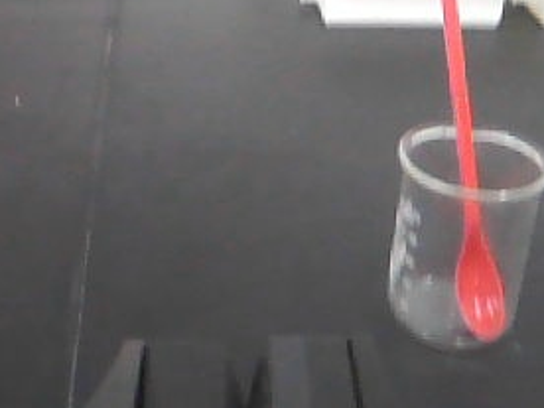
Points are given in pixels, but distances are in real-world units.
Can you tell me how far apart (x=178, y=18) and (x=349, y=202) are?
0.268 m

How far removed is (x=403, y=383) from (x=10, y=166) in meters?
0.234

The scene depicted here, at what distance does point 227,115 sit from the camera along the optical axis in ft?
1.831

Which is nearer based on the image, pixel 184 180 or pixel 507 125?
pixel 184 180

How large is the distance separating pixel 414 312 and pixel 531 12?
0.417m

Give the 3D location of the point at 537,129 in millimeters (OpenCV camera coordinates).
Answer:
(153, -44, 566)

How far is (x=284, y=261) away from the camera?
432 millimetres

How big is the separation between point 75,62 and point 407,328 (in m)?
0.314

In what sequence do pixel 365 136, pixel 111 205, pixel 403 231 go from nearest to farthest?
pixel 403 231
pixel 111 205
pixel 365 136

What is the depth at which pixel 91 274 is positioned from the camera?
41.3 centimetres

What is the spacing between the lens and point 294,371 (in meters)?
0.106

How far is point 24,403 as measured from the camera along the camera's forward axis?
0.345 m

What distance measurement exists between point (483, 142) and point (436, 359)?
0.089 meters

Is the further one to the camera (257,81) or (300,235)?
(257,81)

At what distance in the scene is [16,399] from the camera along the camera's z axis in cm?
34.6

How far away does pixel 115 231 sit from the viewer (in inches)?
17.40

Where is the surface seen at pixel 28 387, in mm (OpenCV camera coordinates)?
(-87, 66, 352)

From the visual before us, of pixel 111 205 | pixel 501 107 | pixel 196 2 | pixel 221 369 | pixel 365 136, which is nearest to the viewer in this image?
pixel 221 369

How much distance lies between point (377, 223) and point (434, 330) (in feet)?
0.296

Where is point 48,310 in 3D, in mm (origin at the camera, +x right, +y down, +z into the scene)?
(-89, 43, 390)

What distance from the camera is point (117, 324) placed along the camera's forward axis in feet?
1.264

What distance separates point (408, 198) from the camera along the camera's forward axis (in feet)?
1.201

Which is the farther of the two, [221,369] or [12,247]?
[12,247]
